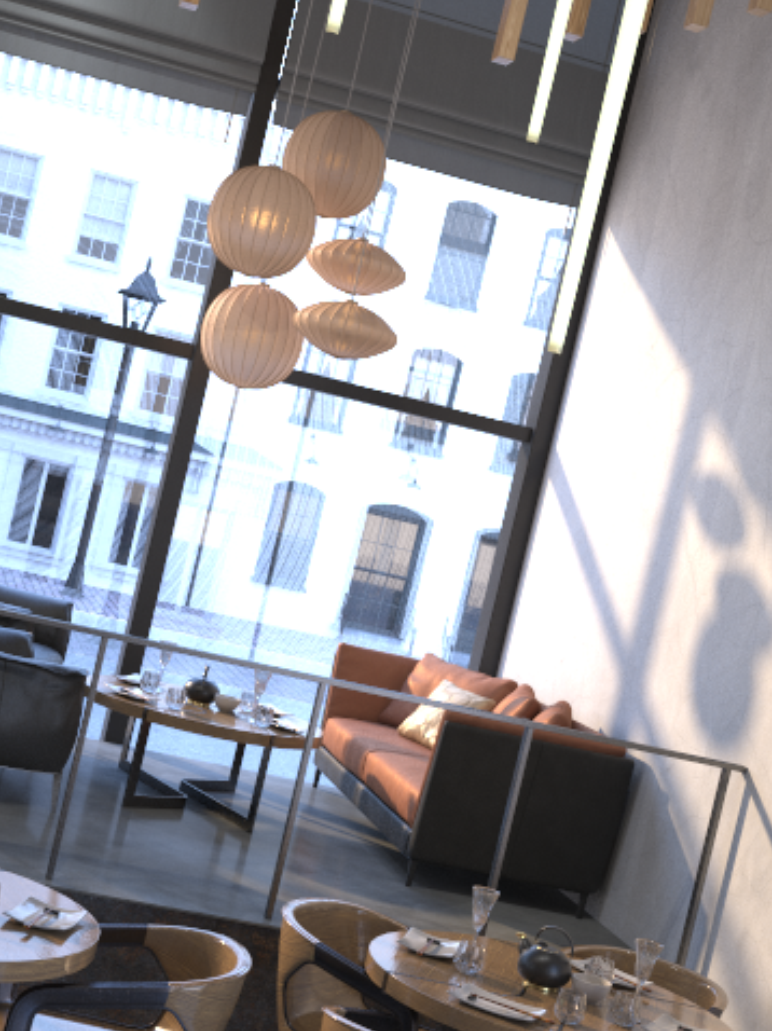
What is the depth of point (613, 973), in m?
5.875
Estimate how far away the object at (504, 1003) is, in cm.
518.9
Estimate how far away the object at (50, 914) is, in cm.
499.1
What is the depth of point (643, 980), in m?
5.394
